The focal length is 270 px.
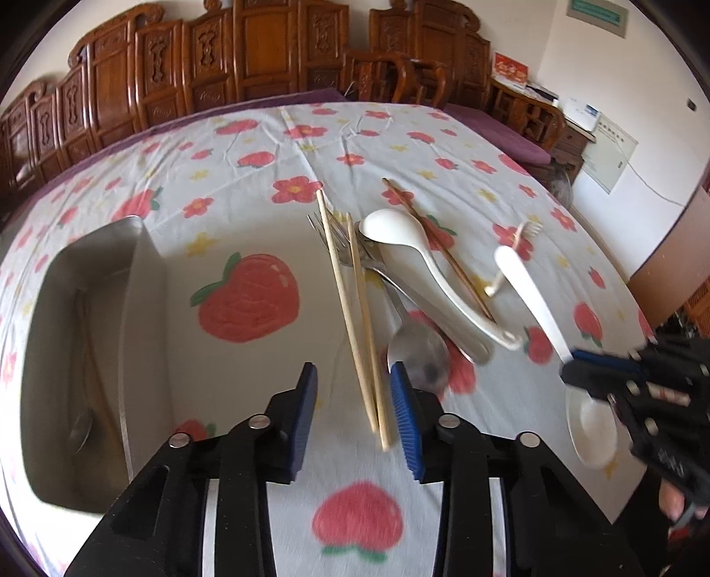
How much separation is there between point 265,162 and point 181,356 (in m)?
0.253

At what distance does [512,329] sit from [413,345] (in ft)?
0.310

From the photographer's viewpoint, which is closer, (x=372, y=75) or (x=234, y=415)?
(x=234, y=415)

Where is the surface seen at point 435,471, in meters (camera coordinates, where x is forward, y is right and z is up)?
(0.064, 0.023, -0.048)

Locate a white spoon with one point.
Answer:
[593,423]

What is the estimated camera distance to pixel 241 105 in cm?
75.6

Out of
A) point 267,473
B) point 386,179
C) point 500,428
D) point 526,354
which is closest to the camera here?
point 267,473

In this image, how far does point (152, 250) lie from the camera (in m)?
0.162

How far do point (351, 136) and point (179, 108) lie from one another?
37.54 inches

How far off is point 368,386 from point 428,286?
9.4 cm

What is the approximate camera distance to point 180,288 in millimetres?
184

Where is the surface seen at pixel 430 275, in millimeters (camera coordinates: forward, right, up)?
(214, 61, 21)

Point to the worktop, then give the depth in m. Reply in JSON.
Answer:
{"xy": [249, 187], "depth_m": 0.263}

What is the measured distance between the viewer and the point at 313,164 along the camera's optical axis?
298mm

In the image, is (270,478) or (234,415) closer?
(270,478)

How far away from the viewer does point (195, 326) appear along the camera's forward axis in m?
0.168

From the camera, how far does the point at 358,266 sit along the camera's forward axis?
208 mm

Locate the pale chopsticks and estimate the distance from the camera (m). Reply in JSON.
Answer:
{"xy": [345, 306], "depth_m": 0.189}

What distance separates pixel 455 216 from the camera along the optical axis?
265mm

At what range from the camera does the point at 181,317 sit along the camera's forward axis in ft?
0.557
